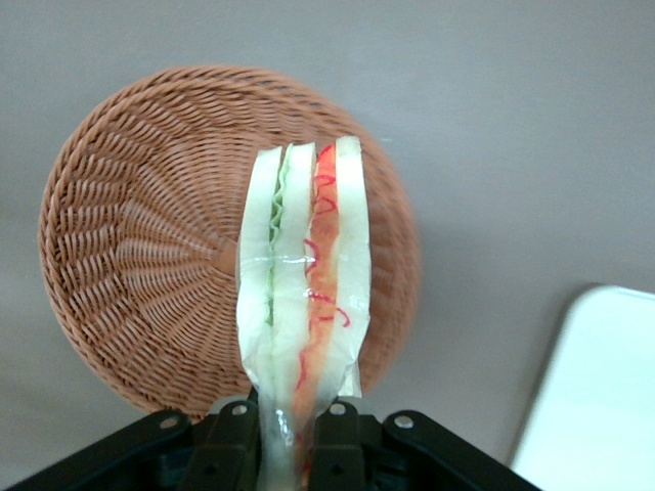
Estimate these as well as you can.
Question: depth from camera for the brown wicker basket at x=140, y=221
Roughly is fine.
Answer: 13 inches

